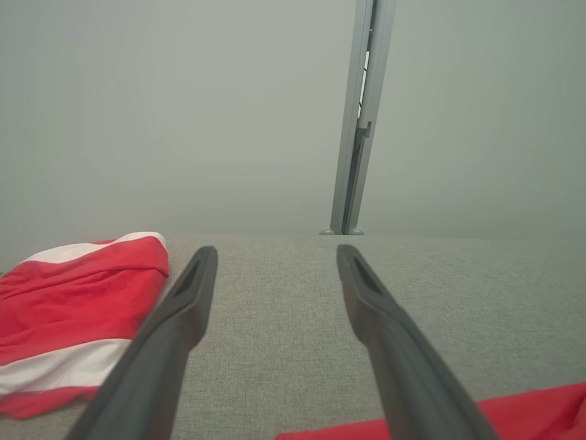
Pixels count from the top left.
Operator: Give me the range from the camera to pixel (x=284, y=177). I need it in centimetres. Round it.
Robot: Roughly 70 centimetres.
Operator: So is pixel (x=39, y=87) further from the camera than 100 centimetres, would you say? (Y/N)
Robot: N
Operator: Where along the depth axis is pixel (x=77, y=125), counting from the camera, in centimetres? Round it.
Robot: Approximately 63 centimetres.
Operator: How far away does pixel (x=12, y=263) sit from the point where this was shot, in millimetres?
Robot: 763 millimetres.
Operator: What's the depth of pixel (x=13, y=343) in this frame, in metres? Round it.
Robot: Approximately 0.20 metres.
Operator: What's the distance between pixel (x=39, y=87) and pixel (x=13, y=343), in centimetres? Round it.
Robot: approx 63 centimetres
